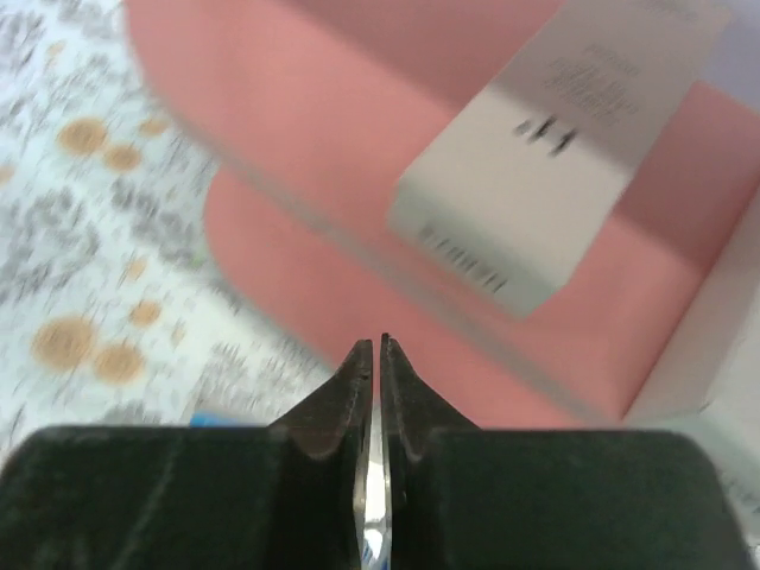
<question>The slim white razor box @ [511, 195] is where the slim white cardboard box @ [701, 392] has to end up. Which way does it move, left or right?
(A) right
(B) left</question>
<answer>(B) left</answer>
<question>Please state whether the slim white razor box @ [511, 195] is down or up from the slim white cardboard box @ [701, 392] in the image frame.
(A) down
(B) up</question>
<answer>(B) up</answer>
